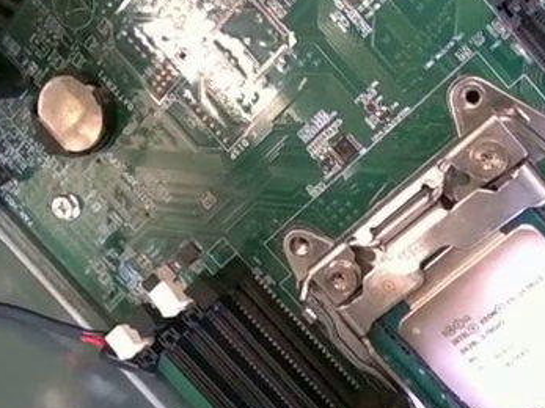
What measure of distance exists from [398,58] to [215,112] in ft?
0.159

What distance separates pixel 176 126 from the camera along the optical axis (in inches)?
6.59

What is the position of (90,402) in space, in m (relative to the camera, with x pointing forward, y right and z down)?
(0.169, -0.049, 0.054)

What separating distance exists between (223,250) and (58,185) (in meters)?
0.053

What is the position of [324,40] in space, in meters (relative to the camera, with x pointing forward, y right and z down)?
(0.149, 0.012, -0.039)

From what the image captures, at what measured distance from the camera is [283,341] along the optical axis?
16.8cm

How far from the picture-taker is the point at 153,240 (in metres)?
0.178

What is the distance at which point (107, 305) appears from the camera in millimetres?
190

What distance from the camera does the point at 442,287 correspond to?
145 millimetres

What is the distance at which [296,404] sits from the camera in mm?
171

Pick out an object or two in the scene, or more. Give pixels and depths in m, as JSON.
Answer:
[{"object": "motherboard", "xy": [225, 36], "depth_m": 0.157}, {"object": "cpu", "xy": [517, 341], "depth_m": 0.140}]

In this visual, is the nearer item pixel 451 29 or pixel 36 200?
pixel 451 29

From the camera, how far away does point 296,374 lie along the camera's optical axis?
0.170 meters

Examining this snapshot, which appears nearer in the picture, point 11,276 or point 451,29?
point 451,29

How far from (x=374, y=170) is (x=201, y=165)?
46 millimetres

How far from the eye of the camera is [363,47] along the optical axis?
0.478 feet

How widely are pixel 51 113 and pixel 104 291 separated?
0.053 m

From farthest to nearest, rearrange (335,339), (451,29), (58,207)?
(58,207), (335,339), (451,29)
